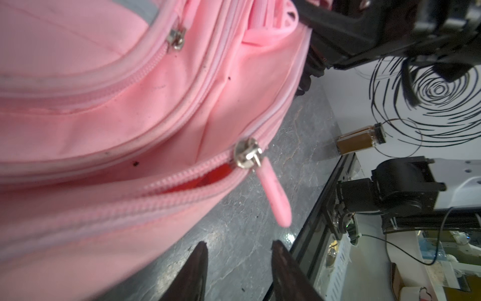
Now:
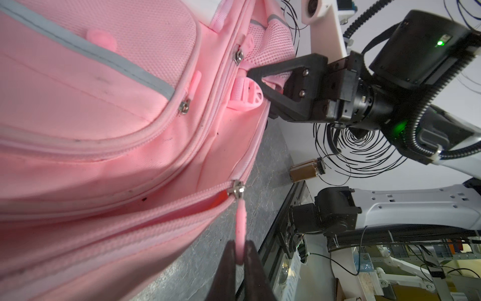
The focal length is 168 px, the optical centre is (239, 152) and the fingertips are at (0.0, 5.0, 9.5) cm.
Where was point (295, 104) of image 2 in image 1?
[352, 23]
